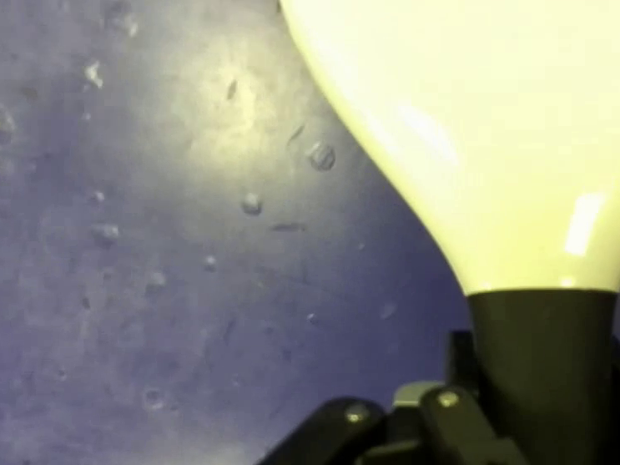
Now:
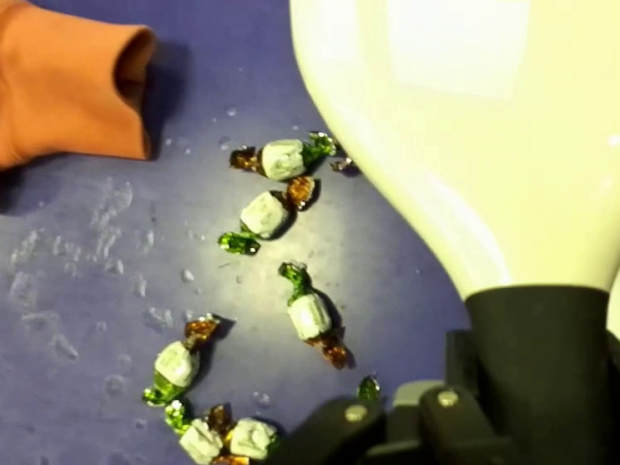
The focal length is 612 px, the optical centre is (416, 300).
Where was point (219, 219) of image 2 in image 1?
out of view
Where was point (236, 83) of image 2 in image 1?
out of view
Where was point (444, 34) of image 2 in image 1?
out of view
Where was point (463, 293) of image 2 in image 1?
moved
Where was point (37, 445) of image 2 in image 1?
out of view
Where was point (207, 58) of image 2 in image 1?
out of view
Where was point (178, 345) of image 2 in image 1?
out of view
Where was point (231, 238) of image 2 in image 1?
out of view
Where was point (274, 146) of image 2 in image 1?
out of view
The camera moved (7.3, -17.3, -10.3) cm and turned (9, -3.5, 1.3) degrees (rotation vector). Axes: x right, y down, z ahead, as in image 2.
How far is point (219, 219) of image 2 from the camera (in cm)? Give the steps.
In image 1: out of view, so can't triangulate
Estimated depth ~ 34.7 cm
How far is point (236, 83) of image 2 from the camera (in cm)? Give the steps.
In image 1: out of view, so can't triangulate
Estimated depth ~ 34.4 cm
